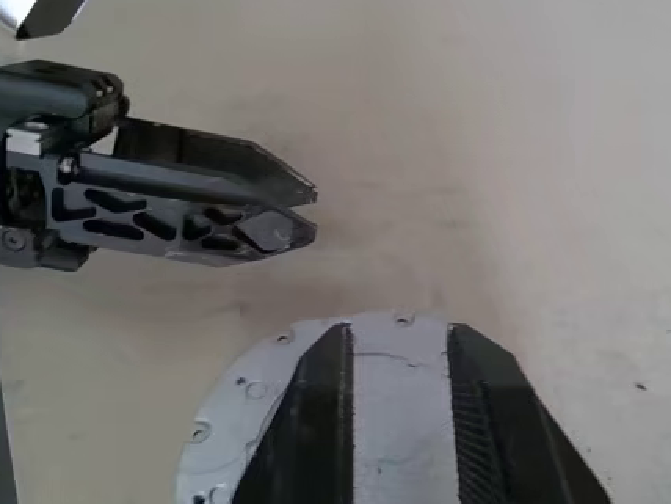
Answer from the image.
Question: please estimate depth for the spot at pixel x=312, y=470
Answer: 66 millimeters from the camera.

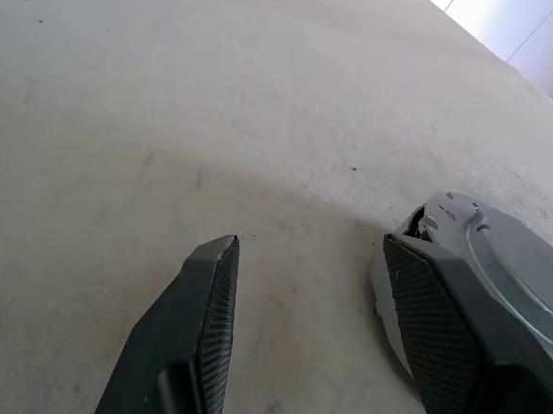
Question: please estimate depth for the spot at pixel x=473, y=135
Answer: 298 millimeters from the camera.

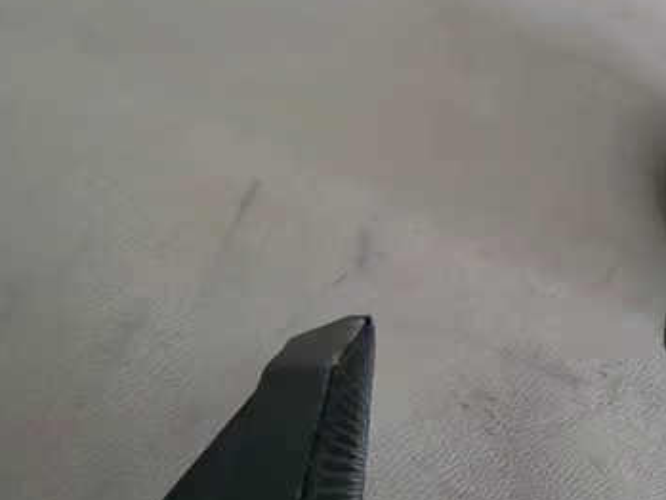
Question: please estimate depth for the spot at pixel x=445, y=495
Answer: 107 millimeters from the camera.

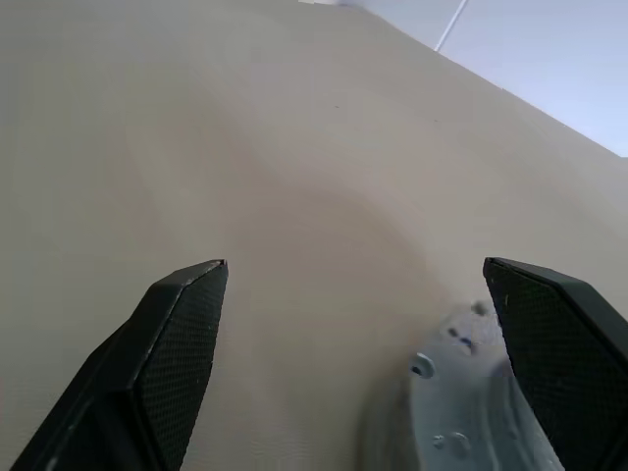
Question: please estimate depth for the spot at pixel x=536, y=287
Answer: 78 millimeters from the camera.

